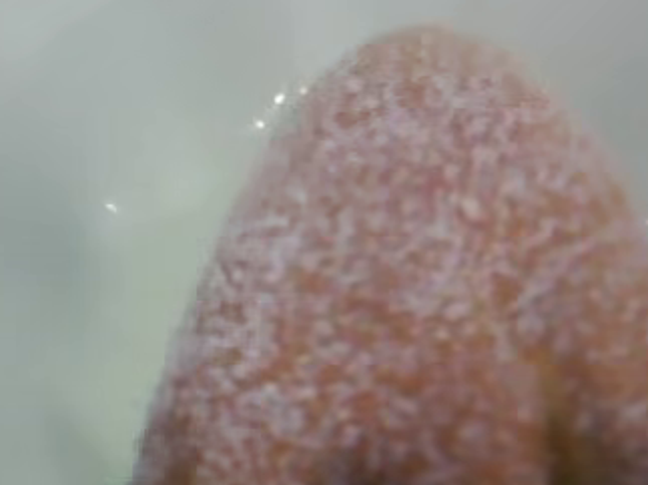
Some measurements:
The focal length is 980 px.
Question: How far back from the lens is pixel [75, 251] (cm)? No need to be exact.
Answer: The camera is 19 cm from pixel [75, 251].

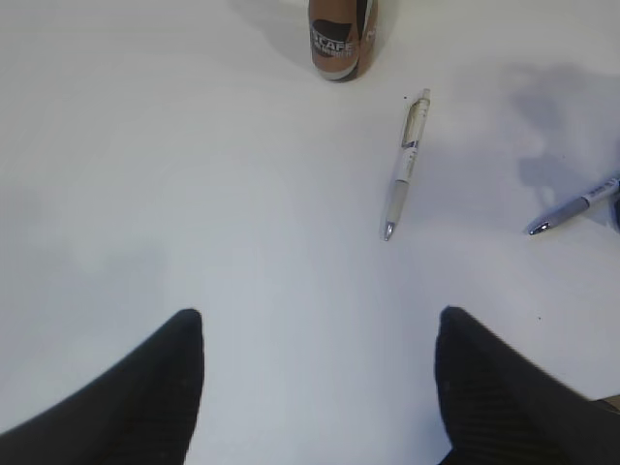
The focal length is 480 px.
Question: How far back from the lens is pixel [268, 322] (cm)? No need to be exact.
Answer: The camera is 40 cm from pixel [268, 322].

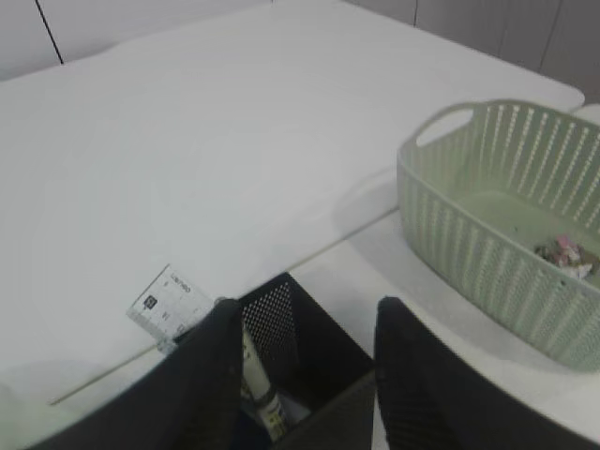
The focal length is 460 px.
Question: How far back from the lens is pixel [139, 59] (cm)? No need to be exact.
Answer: The camera is 72 cm from pixel [139, 59].

